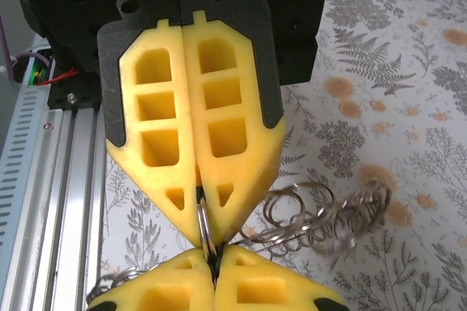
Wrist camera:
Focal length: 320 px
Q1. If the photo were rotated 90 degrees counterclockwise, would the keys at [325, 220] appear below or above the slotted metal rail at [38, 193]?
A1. above

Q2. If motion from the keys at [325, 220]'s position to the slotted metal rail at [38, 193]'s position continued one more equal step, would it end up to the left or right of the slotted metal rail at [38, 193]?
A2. left

